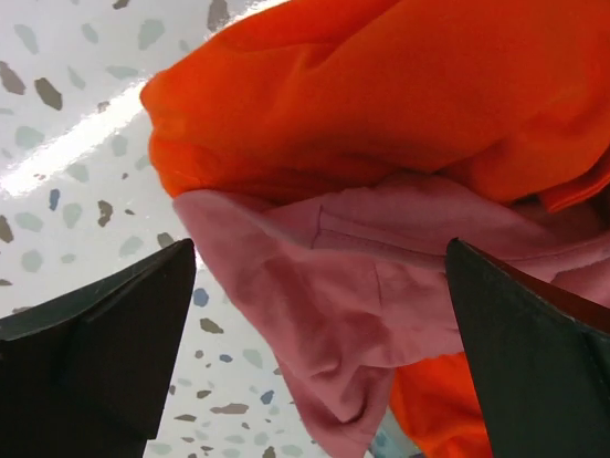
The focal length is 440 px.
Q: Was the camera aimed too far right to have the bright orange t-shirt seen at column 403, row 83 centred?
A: no
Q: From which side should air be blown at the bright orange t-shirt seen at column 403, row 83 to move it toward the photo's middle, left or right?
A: right
